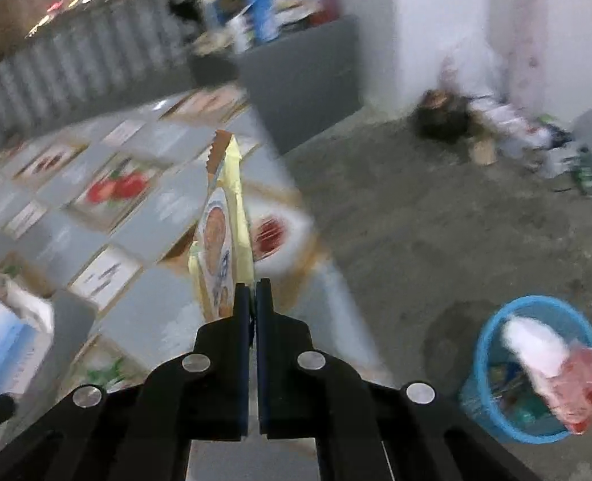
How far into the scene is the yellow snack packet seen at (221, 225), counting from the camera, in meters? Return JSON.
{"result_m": 0.15}

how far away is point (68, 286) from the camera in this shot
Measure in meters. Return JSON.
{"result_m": 0.29}

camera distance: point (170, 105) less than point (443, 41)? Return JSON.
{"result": true}

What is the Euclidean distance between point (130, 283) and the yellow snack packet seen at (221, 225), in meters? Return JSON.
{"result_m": 0.18}

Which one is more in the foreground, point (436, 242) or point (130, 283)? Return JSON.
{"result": "point (130, 283)"}

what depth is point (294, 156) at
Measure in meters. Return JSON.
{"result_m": 1.21}

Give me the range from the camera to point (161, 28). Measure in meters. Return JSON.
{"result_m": 1.91}

